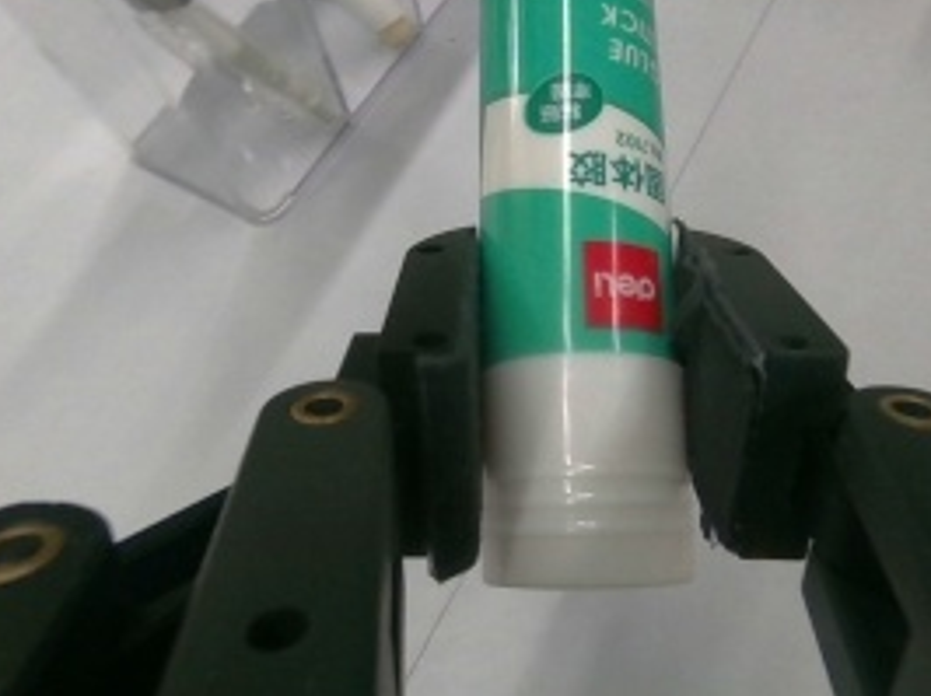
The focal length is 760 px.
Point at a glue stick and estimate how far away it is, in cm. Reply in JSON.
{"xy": [589, 522], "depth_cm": 7.6}
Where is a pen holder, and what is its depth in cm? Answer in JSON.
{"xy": [222, 47], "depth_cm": 18.0}
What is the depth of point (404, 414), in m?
0.074
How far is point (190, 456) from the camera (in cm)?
19.6
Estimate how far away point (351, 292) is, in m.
0.212
